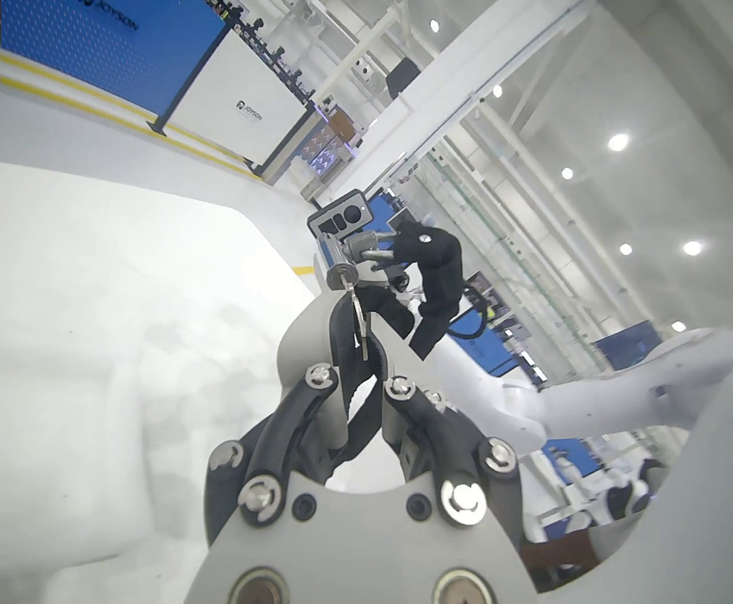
Q: Which is the far one, the spot at <268, 226> or the spot at <159, 356>?
A: The spot at <268, 226>.
Q: Which object lies further away from the lens, the spot at <435, 26> or the spot at <178, 31>?
A: It's the spot at <435, 26>.
Q: i need the depth for the spot at <555, 281>
[feet]
A: The depth is 16.3 feet.
Q: Checking: how far is the spot at <308, 193> from my camera right now (feet)?
A: About 13.4 feet.
Q: What's the length of the vector from the spot at <435, 26> to the spot at <229, 449> (feet)?
A: I get 19.6 feet.
Q: Distance from camera to the spot at <229, 449>: does it exceed 0.4 feet? Reply YES or NO.
A: NO.
Q: How far off is the spot at <268, 226> from the spot at <555, 281> (feet)?
A: Roughly 16.6 feet.
